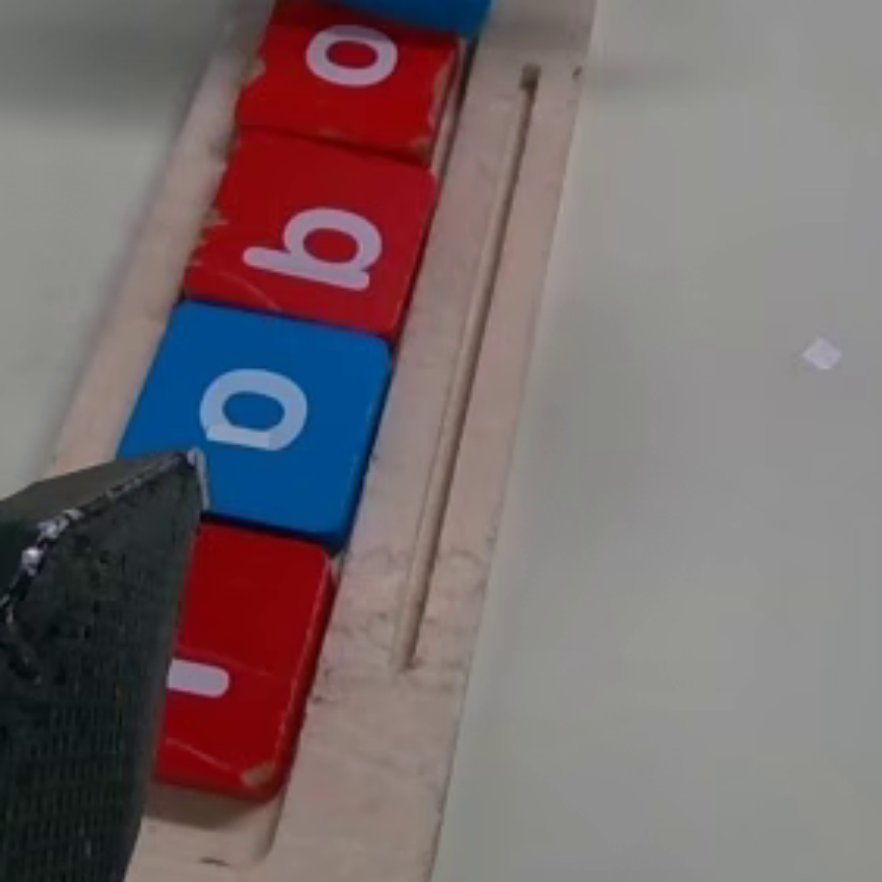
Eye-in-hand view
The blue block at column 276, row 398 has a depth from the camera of 16.4 centimeters.
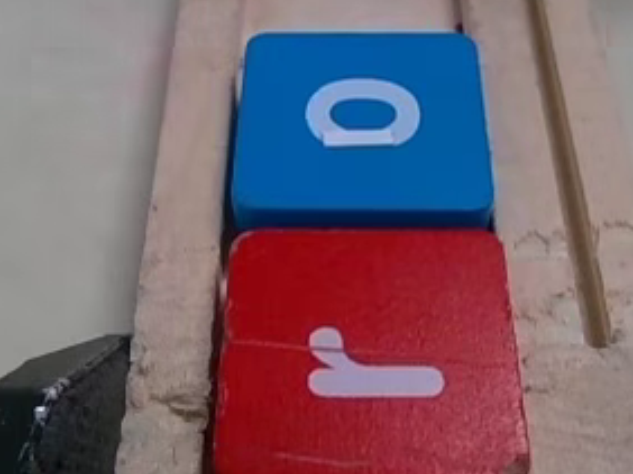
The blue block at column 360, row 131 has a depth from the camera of 10.6 centimeters.
